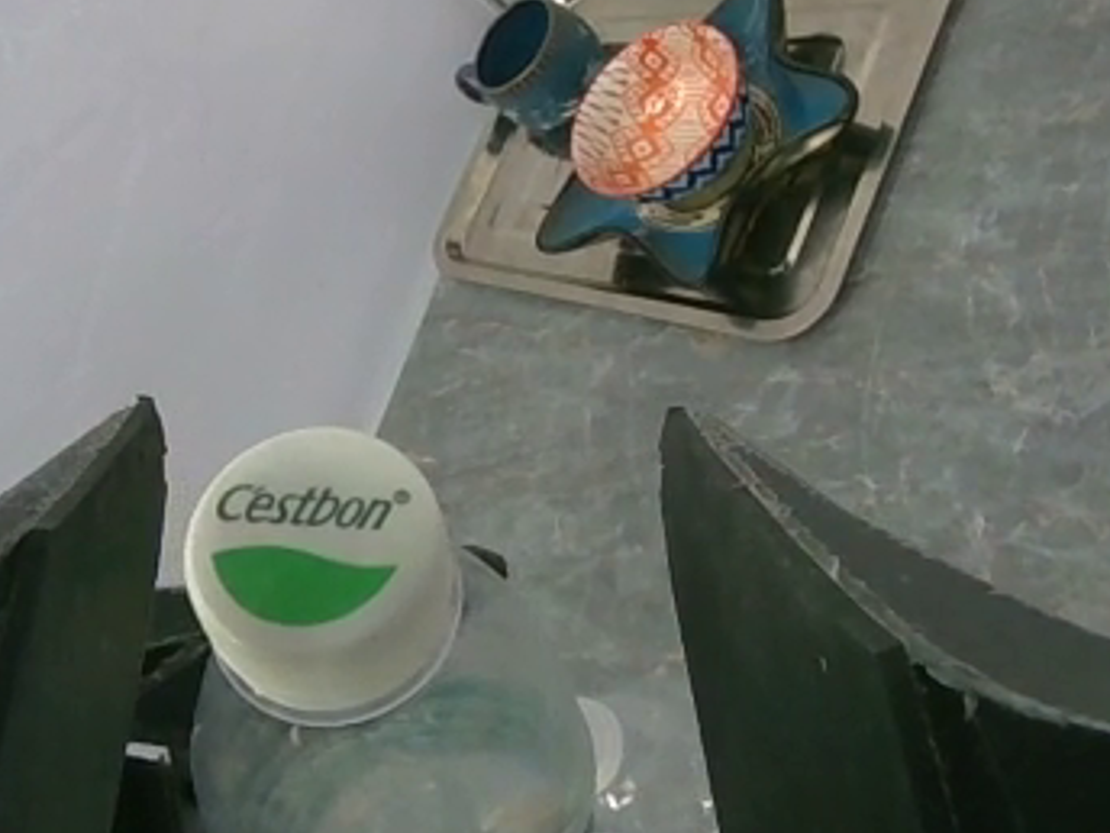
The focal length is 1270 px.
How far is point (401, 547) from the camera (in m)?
0.152
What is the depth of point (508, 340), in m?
0.845
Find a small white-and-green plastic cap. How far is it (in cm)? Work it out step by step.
Position in the image: (324, 582)
Opposite edges: (259, 443), (391, 706)
Span in pixels = √((391 - 259)² + (706 - 443)²) = 294 px
Physical span ≈ 3.6 cm
Distance = focal length · physical span / span in pixels = 1270 · 3.6 / 294 = 15.6 cm
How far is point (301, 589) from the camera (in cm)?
14.9
